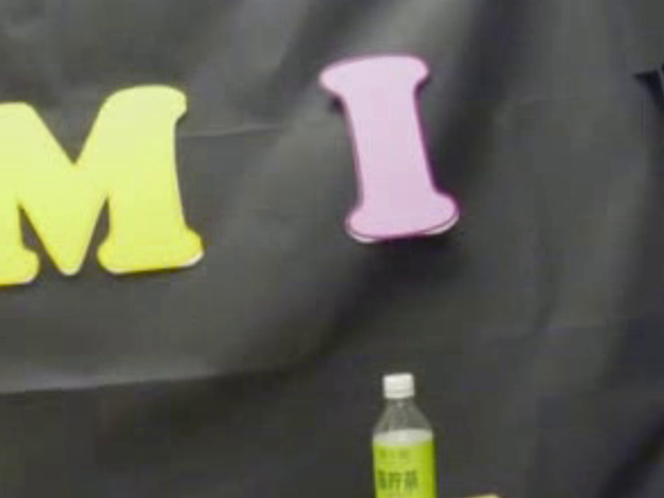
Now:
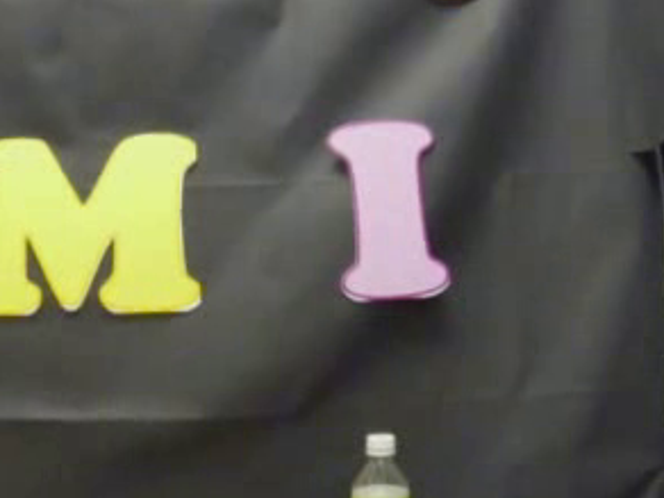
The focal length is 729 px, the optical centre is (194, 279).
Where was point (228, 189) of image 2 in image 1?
[222, 138]
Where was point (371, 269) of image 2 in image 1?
[376, 209]
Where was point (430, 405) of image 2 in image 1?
[450, 346]
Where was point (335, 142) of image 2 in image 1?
[327, 81]
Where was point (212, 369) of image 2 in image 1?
[221, 323]
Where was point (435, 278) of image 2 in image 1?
[443, 213]
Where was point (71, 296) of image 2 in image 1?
[69, 260]
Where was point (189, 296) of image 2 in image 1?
[191, 250]
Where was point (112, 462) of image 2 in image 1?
[127, 429]
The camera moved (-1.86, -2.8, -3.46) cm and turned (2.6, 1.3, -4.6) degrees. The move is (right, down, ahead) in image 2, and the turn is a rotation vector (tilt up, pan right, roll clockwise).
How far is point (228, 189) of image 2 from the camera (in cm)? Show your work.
Same point in image 1: (222, 138)
Lens distortion: too large to triangulate
Estimated depth ≈ 108.9 cm
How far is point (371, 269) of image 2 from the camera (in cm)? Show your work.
Same point in image 1: (376, 209)
Lens distortion: too large to triangulate
Estimated depth ≈ 103.5 cm
